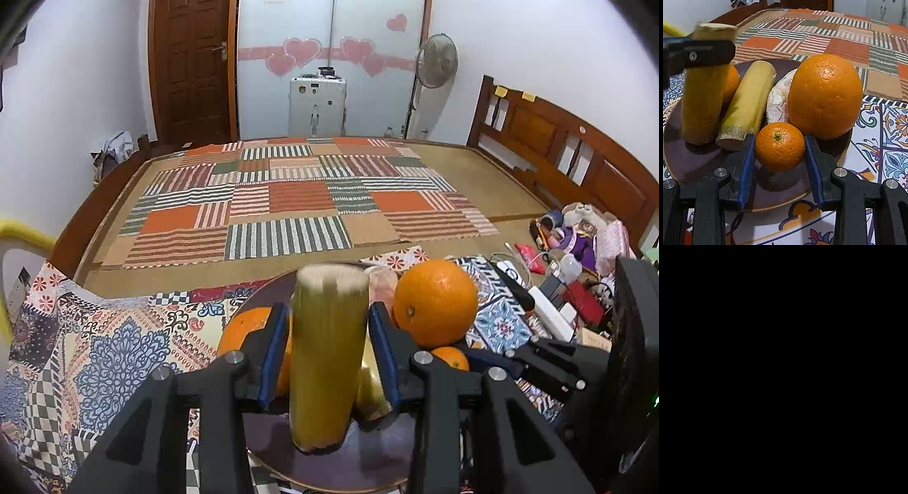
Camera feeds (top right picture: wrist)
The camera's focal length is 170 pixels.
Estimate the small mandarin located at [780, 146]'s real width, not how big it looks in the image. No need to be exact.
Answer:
About 3 centimetres.
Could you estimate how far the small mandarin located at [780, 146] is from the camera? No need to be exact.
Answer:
About 10 centimetres.
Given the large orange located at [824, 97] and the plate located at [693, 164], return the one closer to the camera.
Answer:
The large orange.
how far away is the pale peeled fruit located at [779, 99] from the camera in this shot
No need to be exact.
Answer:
About 16 centimetres.
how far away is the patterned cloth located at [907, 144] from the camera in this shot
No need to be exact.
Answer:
About 14 centimetres.
